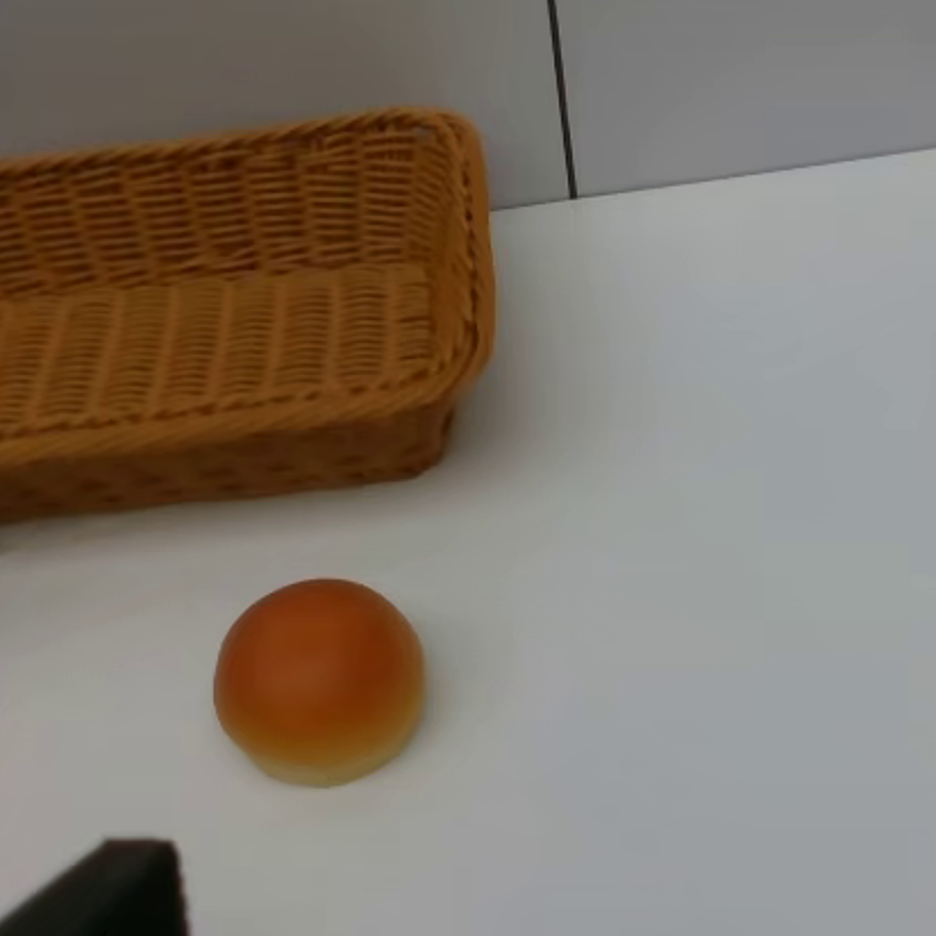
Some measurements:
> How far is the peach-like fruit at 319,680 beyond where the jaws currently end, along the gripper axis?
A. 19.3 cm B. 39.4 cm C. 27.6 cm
C
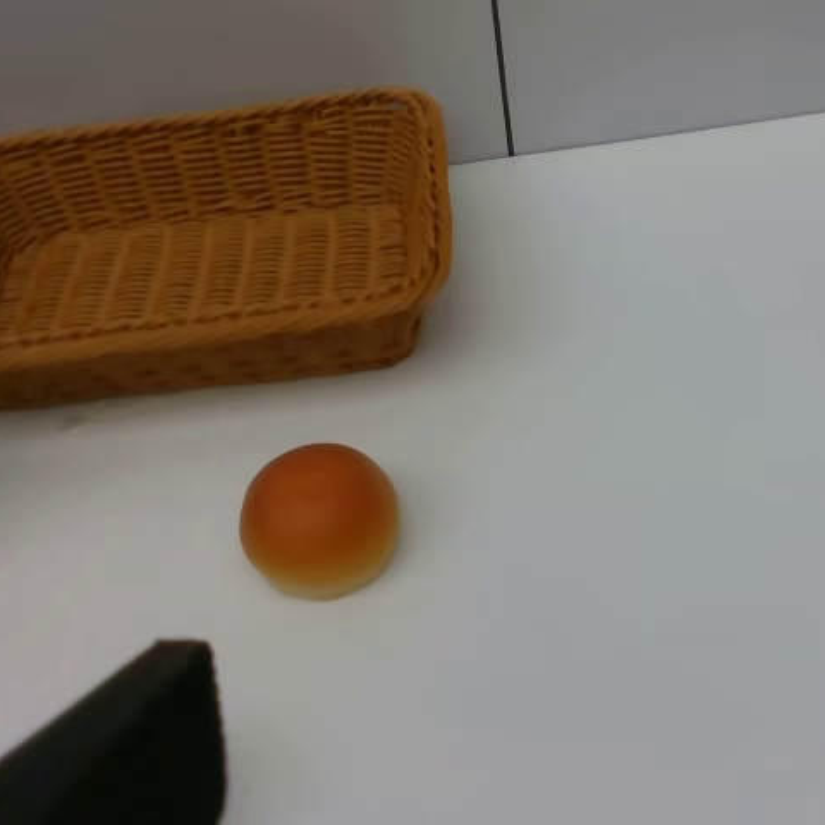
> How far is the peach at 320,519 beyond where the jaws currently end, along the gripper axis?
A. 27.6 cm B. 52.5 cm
A
